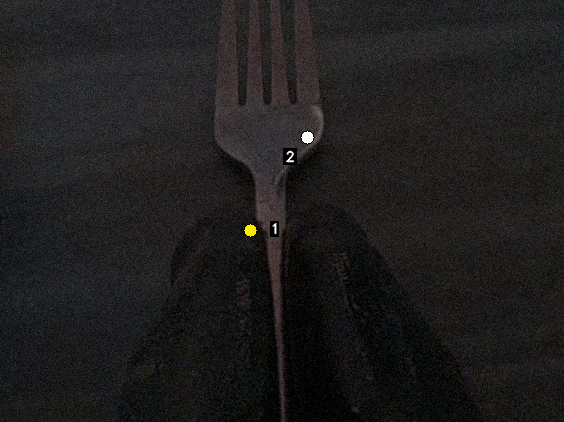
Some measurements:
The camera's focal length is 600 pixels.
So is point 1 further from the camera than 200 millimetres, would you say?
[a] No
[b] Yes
a
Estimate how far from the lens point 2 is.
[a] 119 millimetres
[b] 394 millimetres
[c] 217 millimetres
a
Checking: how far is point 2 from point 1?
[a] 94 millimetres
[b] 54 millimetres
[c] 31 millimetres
c
